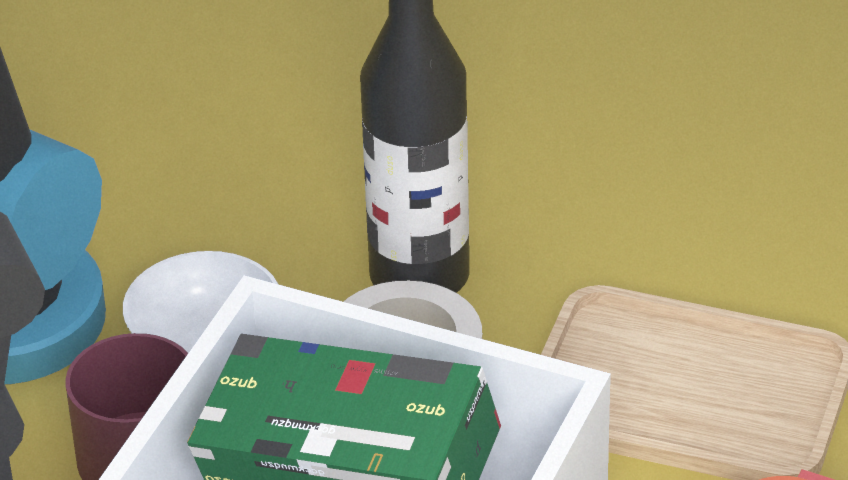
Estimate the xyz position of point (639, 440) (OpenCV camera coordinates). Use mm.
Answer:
(151, 140, 2016)

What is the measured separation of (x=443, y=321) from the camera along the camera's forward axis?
2120 mm

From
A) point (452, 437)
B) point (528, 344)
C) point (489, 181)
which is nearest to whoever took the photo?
point (452, 437)

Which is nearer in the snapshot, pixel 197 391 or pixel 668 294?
pixel 197 391

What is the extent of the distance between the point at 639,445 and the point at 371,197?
274 mm

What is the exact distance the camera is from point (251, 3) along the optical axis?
2.45 meters

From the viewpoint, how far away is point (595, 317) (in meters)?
2.13

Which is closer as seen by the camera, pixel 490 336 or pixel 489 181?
pixel 490 336

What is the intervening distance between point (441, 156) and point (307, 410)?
0.33 meters

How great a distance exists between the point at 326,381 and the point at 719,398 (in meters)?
0.37

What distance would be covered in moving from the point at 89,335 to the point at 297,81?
352mm

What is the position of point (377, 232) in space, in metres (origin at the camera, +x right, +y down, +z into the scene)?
(-0.034, -0.006, 2.124)

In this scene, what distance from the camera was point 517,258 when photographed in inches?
86.18

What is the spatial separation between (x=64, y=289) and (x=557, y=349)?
0.36 metres

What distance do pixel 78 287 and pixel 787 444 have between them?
0.53 meters

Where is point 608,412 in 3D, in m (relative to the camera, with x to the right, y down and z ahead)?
(0.119, 0.111, 1.861)

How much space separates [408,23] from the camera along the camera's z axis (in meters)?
2.01

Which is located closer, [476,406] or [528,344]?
[476,406]

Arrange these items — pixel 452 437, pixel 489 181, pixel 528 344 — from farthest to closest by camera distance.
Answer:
1. pixel 489 181
2. pixel 528 344
3. pixel 452 437

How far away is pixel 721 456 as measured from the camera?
200.2 centimetres

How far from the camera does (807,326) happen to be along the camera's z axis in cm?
210.2

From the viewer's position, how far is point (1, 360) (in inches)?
70.52

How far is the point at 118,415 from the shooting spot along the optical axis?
2.06 m
